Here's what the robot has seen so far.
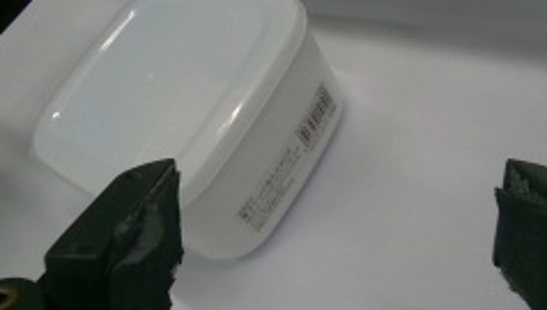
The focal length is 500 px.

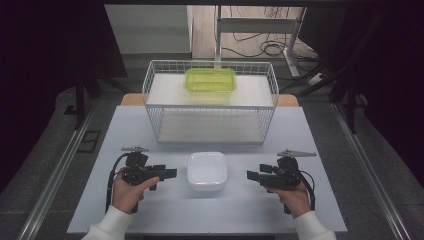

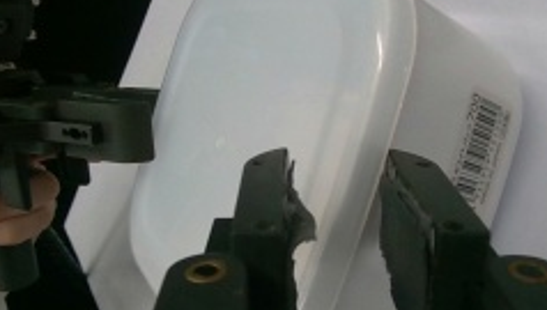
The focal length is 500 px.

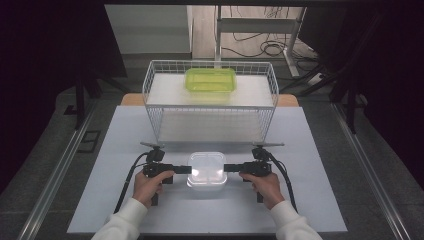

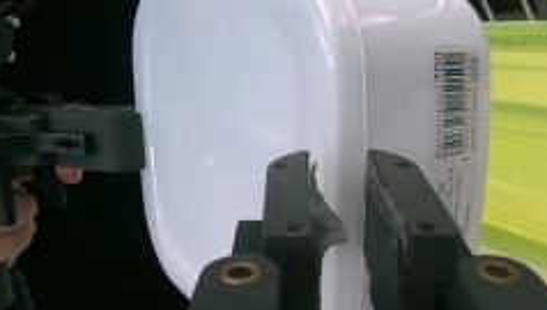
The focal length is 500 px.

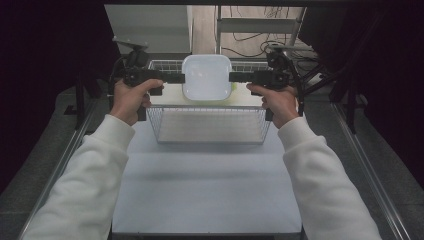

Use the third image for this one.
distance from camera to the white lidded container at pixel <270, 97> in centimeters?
12
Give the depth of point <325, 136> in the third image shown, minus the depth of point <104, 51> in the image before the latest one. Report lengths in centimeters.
-99
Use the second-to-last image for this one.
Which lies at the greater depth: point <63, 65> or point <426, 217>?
point <63, 65>
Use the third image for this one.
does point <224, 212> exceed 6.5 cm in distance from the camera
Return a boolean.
true
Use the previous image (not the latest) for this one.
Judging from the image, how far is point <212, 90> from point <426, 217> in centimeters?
11
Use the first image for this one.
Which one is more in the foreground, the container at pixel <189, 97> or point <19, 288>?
point <19, 288>
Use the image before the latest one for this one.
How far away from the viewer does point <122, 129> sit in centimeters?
21
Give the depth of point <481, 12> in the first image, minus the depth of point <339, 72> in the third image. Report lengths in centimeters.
13
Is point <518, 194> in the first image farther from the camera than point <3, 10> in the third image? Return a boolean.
false
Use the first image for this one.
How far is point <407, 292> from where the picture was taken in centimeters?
18
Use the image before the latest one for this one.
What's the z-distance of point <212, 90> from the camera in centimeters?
17
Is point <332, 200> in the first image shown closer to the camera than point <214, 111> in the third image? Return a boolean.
false
